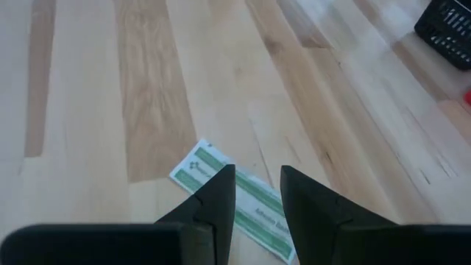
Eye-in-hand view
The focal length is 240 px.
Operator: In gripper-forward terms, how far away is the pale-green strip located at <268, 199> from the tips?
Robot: Roughly 32 millimetres.
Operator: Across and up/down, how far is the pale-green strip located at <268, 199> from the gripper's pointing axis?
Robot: Move the gripper 10 millimetres right and 38 millimetres down.
